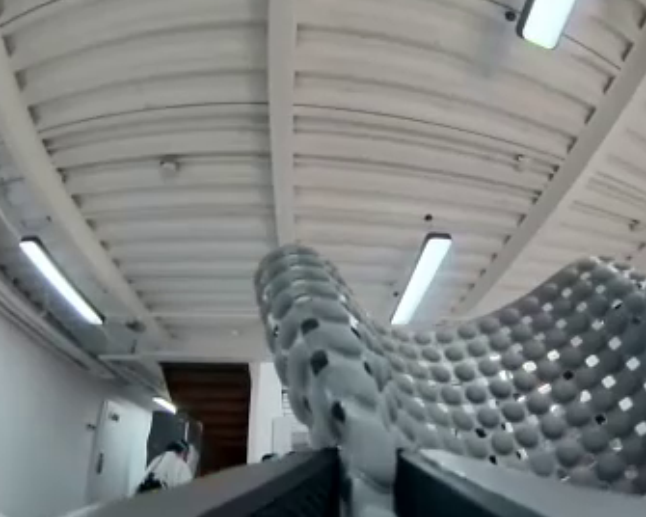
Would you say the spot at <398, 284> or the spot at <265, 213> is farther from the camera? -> Of the spot at <398, 284> and the spot at <265, 213>, the camera is farther from the spot at <398, 284>.
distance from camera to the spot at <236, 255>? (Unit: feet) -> The z-distance from the camera to the spot at <236, 255> is 8.0 feet.
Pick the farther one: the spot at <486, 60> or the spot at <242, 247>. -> Comparing how far the spot at <486, 60> and the spot at <242, 247> are from the camera, the farther is the spot at <242, 247>.
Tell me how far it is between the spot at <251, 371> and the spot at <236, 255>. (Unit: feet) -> Taking depth into account, the spot at <251, 371> and the spot at <236, 255> are 6.3 feet apart.
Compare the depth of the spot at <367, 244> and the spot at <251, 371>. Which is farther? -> Of the spot at <367, 244> and the spot at <251, 371>, the more distant from the viewpoint is the spot at <251, 371>.
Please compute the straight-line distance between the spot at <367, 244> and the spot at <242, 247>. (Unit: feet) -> The actual distance between the spot at <367, 244> and the spot at <242, 247> is close to 3.3 feet.
